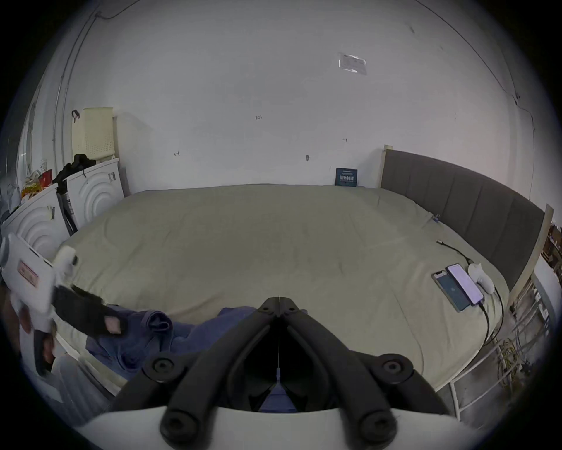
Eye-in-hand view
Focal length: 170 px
Input: I'm wondering how far point (400, 232) is from point (207, 108). (Unit: metres) Roughly is fine.
Output: 1.33m
Input: How far from point (211, 250) is point (392, 327) in metres? Roughly is fine.
Output: 0.46m
Input: Has point (392, 327) got more than 0.1m of space between it and the camera? True or false?
Output: True
Input: What's the length of the vector from point (340, 147) to point (416, 235) in metres? Roughly is fine.
Output: 0.83m
Input: Quick one: point (207, 108) or point (211, 250), which is farther out from the camera?
Output: Point (207, 108)
Input: I want to know how far point (416, 235) is from the camera. (Unit: metres) Roughly is fine.
Output: 0.48m
Input: For this photo, is point (400, 232) or point (340, 147) closer to the camera?
Output: Point (400, 232)
Input: Is point (280, 218) less than 0.9m from the camera? True or false?
Output: True
